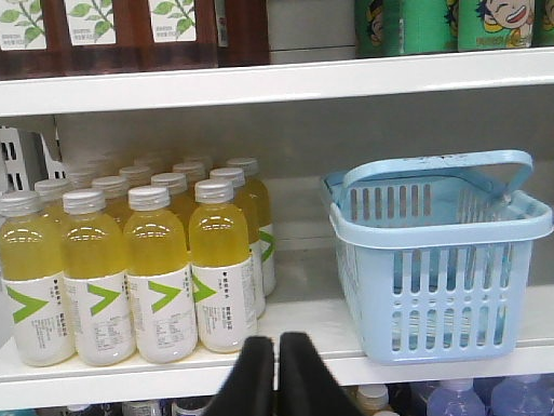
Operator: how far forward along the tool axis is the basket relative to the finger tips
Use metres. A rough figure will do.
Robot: The approach depth from the fingertips to the basket is about 0.34 metres.
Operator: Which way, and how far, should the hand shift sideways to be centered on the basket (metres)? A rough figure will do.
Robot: Seen from the wrist camera, the basket is offset from the fingertips by 0.17 metres right.
